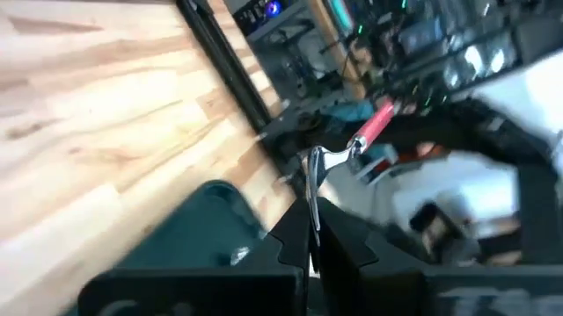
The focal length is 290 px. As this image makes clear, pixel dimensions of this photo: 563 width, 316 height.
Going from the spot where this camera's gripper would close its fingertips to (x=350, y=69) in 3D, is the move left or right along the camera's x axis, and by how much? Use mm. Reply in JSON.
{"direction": "right", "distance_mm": 417}

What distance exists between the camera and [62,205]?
284 mm

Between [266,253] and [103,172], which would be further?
[103,172]

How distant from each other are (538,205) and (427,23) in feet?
11.740

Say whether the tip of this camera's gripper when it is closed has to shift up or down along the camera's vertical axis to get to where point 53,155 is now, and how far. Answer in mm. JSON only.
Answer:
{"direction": "up", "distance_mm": 25}

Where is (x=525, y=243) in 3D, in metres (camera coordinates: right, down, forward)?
(0.229, 0.078, 0.267)

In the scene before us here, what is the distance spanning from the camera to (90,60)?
1.192 feet

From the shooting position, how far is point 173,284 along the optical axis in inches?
1.39

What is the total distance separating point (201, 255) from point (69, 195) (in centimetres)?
17.7

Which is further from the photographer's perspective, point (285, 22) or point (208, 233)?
point (285, 22)

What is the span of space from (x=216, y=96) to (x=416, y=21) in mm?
3375

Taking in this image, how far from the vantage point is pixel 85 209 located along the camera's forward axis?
299 mm

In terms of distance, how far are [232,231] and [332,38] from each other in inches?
62.93

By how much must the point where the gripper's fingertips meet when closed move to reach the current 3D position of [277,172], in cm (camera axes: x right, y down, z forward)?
(-2.5, 0.6, 53.0)

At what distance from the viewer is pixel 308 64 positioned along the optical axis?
2.926m

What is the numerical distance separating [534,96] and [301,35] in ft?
9.587

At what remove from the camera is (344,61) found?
1810mm

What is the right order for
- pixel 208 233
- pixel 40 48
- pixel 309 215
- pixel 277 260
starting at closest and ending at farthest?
pixel 277 260 < pixel 309 215 < pixel 40 48 < pixel 208 233

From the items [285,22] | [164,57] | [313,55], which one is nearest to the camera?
[164,57]

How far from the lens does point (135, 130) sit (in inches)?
15.07

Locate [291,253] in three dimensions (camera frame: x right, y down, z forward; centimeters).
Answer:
(0.2, 2.1, 6.4)

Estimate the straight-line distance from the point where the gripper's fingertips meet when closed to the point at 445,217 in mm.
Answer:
235

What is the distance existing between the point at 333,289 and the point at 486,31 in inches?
155.03

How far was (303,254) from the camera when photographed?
0.218 ft

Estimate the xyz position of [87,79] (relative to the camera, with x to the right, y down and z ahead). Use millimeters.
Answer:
(-245, -102, 351)

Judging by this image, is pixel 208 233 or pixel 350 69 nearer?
pixel 208 233

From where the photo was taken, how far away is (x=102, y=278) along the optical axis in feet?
0.116
